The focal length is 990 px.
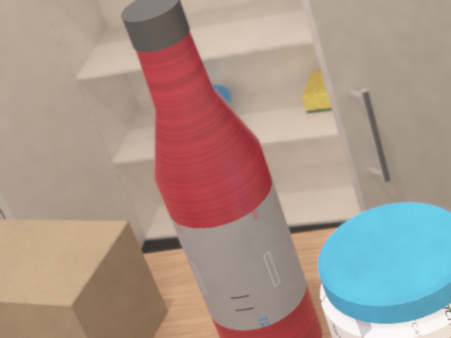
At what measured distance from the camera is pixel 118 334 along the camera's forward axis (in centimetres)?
60.2

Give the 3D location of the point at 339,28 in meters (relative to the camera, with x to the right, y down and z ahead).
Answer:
(0.157, -0.193, 1.360)

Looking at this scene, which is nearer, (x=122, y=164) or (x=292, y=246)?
(x=292, y=246)

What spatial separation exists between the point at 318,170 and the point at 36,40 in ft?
2.229

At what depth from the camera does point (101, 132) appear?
6.407ft

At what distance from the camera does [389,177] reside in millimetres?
1457

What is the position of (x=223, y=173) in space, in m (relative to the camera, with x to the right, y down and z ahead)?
(-0.001, 0.002, 0.504)

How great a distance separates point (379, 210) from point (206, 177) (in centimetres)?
8.9

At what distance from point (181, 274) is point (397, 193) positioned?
0.906m

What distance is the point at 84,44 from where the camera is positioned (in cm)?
192.6

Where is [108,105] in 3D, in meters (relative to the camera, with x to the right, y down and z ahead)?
(-0.237, -0.127, 1.995)

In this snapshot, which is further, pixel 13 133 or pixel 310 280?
pixel 13 133

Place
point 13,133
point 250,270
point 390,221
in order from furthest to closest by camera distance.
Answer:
1. point 13,133
2. point 250,270
3. point 390,221

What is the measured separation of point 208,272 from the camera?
1.771 feet

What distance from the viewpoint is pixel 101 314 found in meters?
0.587

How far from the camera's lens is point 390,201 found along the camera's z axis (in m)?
1.531

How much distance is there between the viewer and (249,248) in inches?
20.77

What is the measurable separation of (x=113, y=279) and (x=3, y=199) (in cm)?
101.2

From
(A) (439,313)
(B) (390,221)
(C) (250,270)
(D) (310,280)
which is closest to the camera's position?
(A) (439,313)

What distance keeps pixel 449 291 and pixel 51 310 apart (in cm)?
24.2

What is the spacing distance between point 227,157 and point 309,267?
0.561 feet

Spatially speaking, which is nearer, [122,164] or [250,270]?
[250,270]

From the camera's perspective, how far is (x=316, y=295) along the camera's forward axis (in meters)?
0.626
